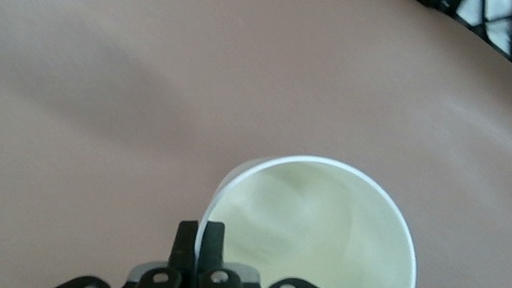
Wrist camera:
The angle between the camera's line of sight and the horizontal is 76°.
